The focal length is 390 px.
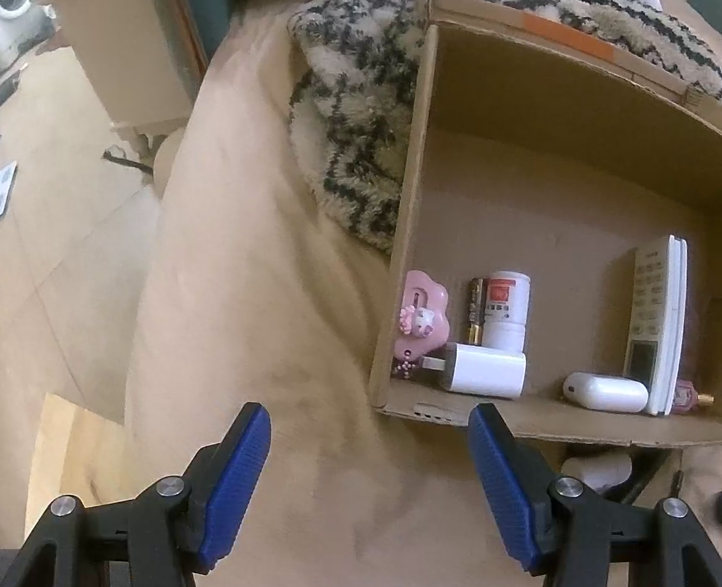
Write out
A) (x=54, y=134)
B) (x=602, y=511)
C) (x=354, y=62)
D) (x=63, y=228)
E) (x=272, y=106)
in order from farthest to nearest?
(x=54, y=134)
(x=63, y=228)
(x=272, y=106)
(x=354, y=62)
(x=602, y=511)

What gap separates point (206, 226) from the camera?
0.920ft

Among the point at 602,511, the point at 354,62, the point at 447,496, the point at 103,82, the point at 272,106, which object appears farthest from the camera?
the point at 103,82

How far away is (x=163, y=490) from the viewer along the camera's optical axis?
0.071 m

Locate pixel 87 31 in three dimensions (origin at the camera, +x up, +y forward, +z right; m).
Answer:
(0.523, 0.500, -0.542)

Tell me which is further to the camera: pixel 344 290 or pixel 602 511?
pixel 344 290

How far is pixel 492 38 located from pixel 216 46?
38.8 cm

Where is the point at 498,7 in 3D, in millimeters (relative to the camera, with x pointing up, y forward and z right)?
(266, 275, 124)

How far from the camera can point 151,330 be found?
0.251m

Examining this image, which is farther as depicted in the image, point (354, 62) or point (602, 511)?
point (354, 62)

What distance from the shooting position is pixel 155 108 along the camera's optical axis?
72.3 centimetres

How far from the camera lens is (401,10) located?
0.317m

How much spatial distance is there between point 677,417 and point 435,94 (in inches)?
10.77

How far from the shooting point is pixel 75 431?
1.674 ft

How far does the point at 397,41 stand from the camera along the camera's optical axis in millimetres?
277

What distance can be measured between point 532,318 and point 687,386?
0.143m

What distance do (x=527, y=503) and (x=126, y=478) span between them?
0.250 meters

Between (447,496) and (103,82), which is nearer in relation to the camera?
(447,496)

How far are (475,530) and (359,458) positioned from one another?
8.5 centimetres

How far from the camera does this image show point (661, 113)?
0.162 m

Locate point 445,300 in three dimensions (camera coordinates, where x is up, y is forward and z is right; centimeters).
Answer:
(-0.4, 23.8, 5.2)

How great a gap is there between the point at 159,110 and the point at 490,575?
95.9cm

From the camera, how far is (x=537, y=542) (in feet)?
0.194
